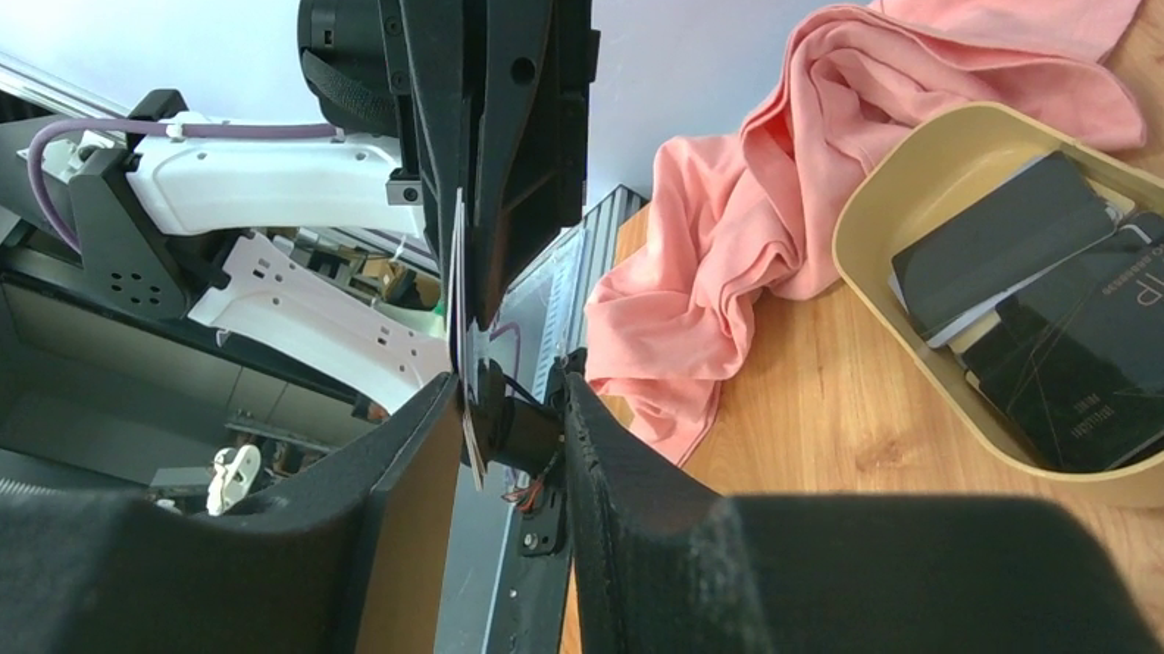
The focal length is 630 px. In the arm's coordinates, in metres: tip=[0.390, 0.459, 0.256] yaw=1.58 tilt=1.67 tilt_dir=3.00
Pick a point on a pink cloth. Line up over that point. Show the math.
Pink cloth: at (919, 69)
Where the gripper would land: (1003, 605)
Gap right in the picture: about 0.110 m, after correcting for the viewing angle (in raw pixels, the point is left of the landing spot)
Gap up in the picture: about 0.231 m
Picture right, in the arm's axes = (cos(yaw), sin(yaw)) = (cos(1.58), sin(1.58)) = (-0.009, 1.000)
Picture up, in the arm's axes = (-sin(yaw), cos(yaw)) = (-1.000, -0.009)
Move = gap right * picture right + gap up * picture up = 0.110 * (-0.009, 1.000) + 0.231 * (-1.000, -0.009) = (-0.232, 0.108) m
Goal = tip + move = (0.390, 0.459) + (-0.232, 0.108) = (0.158, 0.567) m
Distance to move = sqrt((-0.232)^2 + 0.108^2) = 0.256 m
Lined up before the move (within 0.02 m)? 0.256 >= 0.02, so no
